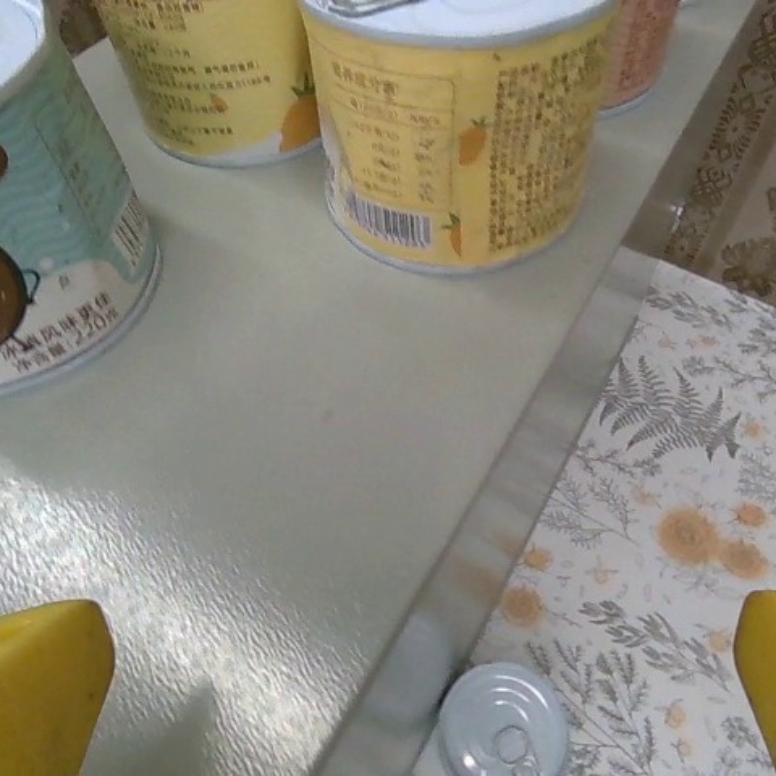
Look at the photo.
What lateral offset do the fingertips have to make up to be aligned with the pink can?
0.067 metres right, more or less.
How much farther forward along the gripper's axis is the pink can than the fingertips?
Around 0.141 metres to go.
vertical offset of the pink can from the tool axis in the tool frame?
Target offset 0.091 metres up.
